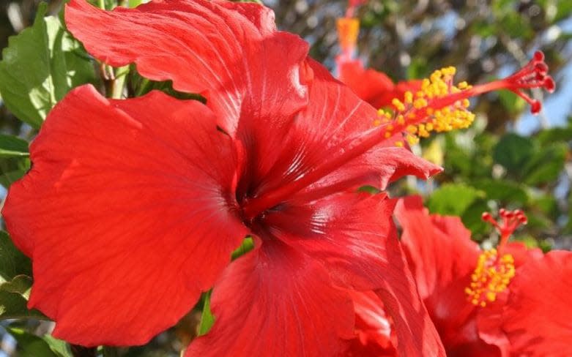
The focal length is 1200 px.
Q1. What's the depth to the spot at (264, 96)?
A) 15.3 cm
B) 48.6 cm
C) 27.2 cm
A1. C) 27.2 cm

Q2. How far does the spot at (129, 140) lie from the point of view of this shot?
A) 23.6 cm
B) 14.6 cm
C) 9.1 cm
A2. A) 23.6 cm

Q3. The hibiscus petal @ (329, 141) is less than 60 cm from camera, true?
A) Yes
B) No
A3. A) Yes

Q4. How far away does the hibiscus stamen tube @ (417, 121) sit from the point where this was shot?
A) 58.2 cm
B) 27.5 cm
C) 123.1 cm
A4. B) 27.5 cm

